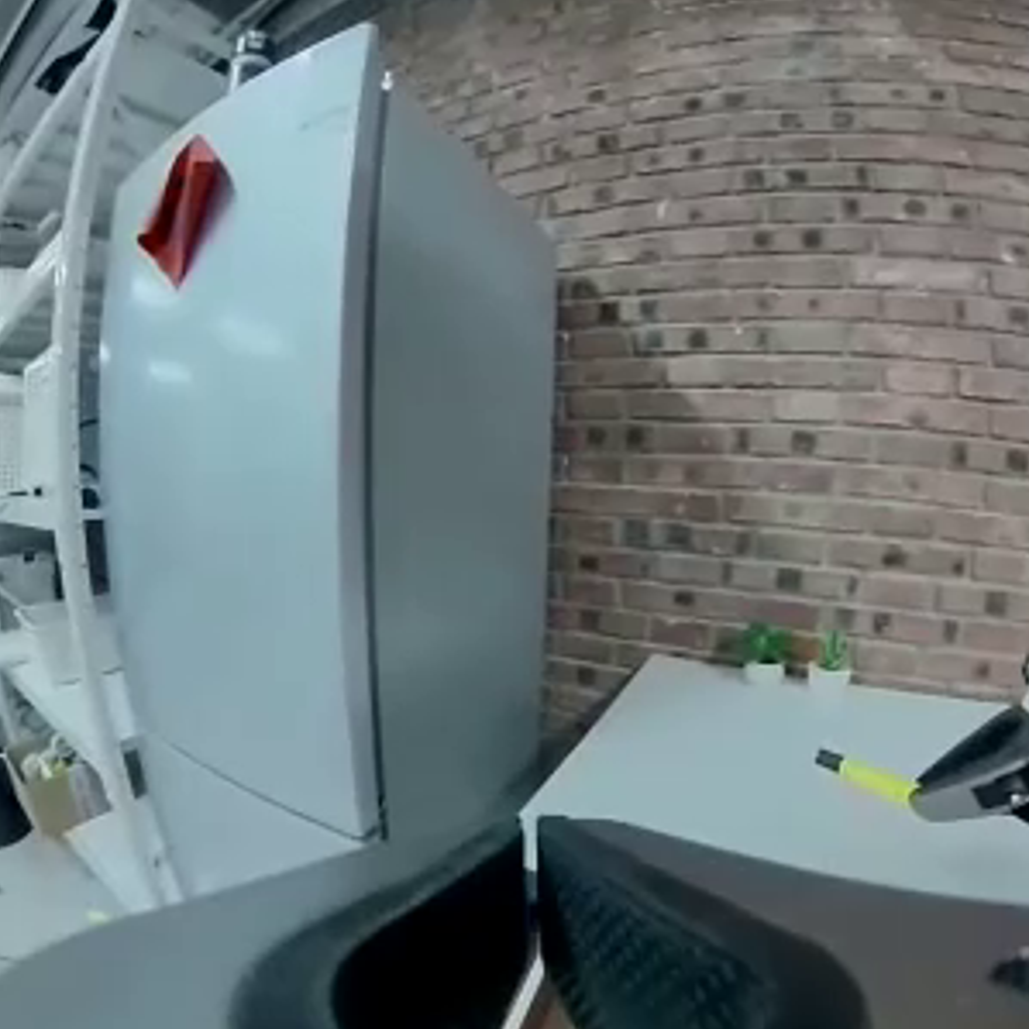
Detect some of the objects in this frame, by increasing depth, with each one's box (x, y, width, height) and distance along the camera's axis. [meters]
1. white refrigerator: [100, 28, 454, 867], 0.416 m
2. red cloth: [138, 138, 89, 148], 0.466 m
3. small potted plant: [809, 630, 44, 65], 0.733 m
4. small potted plant: [740, 623, 52, 62], 0.785 m
5. white metal shelf: [3, 654, 135, 100], 0.835 m
6. white metal shelf: [65, 802, 93, 110], 0.992 m

